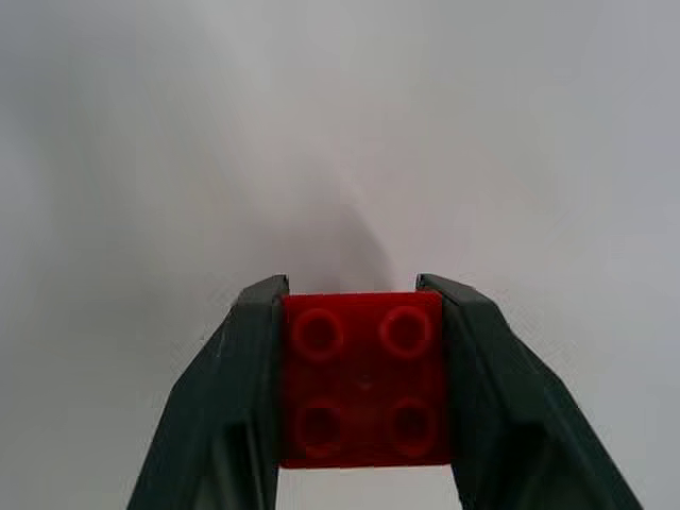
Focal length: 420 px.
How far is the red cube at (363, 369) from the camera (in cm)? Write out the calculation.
Real size: about 3.0 cm
Endpoints: (362, 293), (366, 467)
Apparent size = sqrt((366 - 362)^2 + (467 - 293)^2) = 174 px
Depth = focal length * real size / apparent size = 420 * 3.0 / 174 = 7.2 cm
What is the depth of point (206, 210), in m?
0.127
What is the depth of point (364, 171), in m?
0.130
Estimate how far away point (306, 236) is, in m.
0.126
